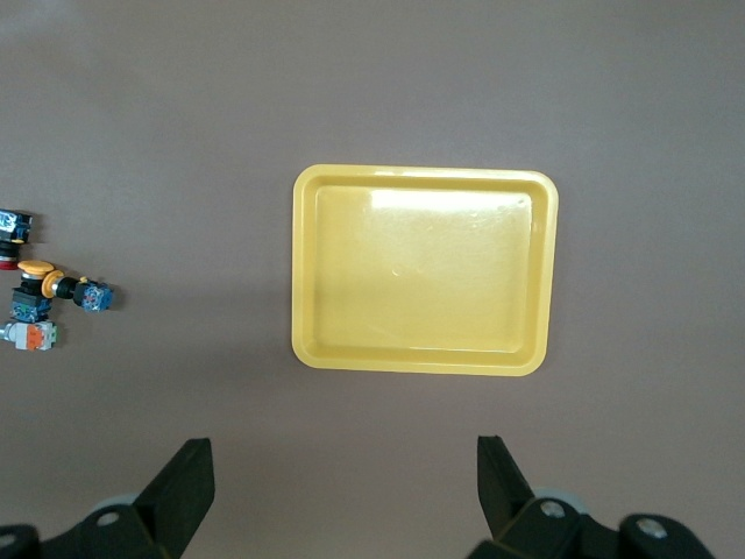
The approach-axis offset between the TCP and the yellow tray at (305, 281) is 43.2cm.
To line the gripper up with the yellow tray at (305, 281), it needs to move 7.6cm to the left.
From the hand camera's perspective, the yellow tray at (305, 281) is offset from the gripper centerline by 1.0cm up.
